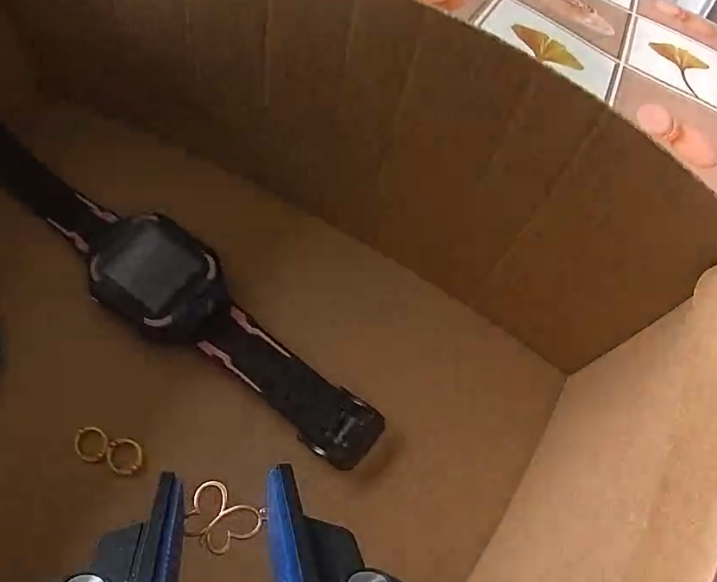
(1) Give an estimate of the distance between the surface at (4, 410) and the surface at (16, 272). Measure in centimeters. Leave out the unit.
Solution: 6.1
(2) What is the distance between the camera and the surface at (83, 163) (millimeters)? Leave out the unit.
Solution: 217
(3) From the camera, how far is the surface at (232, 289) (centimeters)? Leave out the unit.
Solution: 20.1
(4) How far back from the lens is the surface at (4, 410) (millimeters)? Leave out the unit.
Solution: 165
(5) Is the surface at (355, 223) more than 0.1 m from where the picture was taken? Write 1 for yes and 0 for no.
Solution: 1
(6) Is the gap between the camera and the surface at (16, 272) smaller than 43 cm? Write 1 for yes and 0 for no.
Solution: 1
